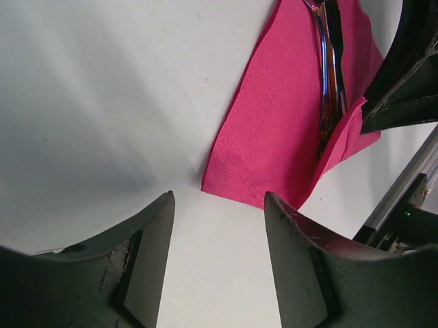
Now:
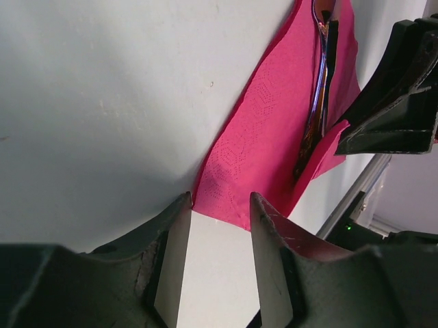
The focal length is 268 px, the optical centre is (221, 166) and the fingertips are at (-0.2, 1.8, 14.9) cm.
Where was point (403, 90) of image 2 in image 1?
[420, 54]
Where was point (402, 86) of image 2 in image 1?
[419, 50]
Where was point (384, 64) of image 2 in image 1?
[400, 31]
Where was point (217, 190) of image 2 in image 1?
[226, 173]
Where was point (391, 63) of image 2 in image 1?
[406, 29]
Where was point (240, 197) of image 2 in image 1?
[254, 180]
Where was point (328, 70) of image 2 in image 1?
[334, 48]
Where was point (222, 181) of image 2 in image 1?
[232, 165]
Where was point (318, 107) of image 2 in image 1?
[331, 87]
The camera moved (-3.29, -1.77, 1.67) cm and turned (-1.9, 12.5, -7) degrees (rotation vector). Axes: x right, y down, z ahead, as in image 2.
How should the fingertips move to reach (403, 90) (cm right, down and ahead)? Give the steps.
Match in image 1: (420, 54)
Lens distortion: small
Corrected for the turn = (420, 54) rotated by (1.9, -12.5, 7) degrees = (353, 77)
Parallax in x = 353 - 403 = -50 px
Pixels from centre = 353 - 221 = 132 px
Depth = (focal length * move right - pixels from centre * move ahead) / parallax = (268 * (-3.29) - 132 * 1.67) / (-50) = (-881.72 - 220.44) / (-50) = -1102.16 / (-50) = 22.0 cm
Right of the camera ≈ 15.1 cm
Down from the camera ≈ -6.3 cm
Offset = (right, down, depth) - fingertips = (15.1, -6.3, 22.0) - (-0.2, 1.8, 14.9) = (15.3, -8.1, 7.1) cm
Would closing now pinch that exact spot? no
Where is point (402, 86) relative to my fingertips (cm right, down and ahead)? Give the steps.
Match in image 1: (419, 50)
Lens distortion: small
Corrected for the turn = (419, 50) rotated by (1.9, -12.5, 7) degrees = (353, 74)
Parallax in x = 353 - 402 = -49 px
Pixels from centre = 353 - 221 = 132 px
Depth = (focal length * move right - pixels from centre * move ahead) / parallax = (268 * (-3.29) - 132 * 1.67) / (-49) = (-881.72 - 220.44) / (-49) = -1102.16 / (-49) = 22.5 cm
Right of the camera ≈ 15.5 cm
Down from the camera ≈ -6.8 cm
Offset = (right, down, depth) - fingertips = (15.5, -6.8, 22.5) - (-0.2, 1.8, 14.9) = (15.7, -8.6, 7.6) cm
Would closing now pinch that exact spot? no
